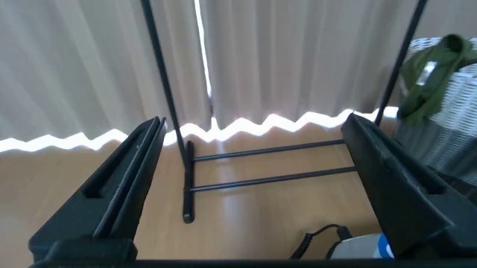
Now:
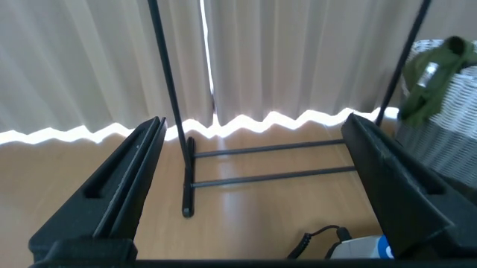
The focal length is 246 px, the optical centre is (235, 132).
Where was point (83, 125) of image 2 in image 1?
[81, 132]
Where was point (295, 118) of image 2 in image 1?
[295, 120]
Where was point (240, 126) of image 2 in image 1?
[239, 130]
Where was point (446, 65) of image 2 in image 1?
[444, 64]
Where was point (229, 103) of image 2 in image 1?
[228, 106]
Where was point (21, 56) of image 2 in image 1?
[17, 64]
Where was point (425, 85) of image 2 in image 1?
[423, 84]
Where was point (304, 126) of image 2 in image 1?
[304, 128]
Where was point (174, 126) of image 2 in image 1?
[173, 130]
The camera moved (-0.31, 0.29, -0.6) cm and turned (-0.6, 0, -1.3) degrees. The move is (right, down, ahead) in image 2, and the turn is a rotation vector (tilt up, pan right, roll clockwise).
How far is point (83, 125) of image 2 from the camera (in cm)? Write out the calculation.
Same point in image 1: (81, 132)
Lens distortion: small
Corrected for the turn = (81, 132) rotated by (0.6, 0, 1.3) degrees = (81, 126)
Disparity in x = 81 − 83 = -2 px, too small to triangulate
Estimated depth ≈ 117.3 cm
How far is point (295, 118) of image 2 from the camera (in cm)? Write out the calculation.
Same point in image 1: (295, 120)
Lens distortion: small
Corrected for the turn = (295, 120) rotated by (0.6, 0, 1.3) degrees = (295, 119)
Disparity in y = 119 − 118 = 1 px, too small to triangulate
Estimated depth ≈ 117.5 cm
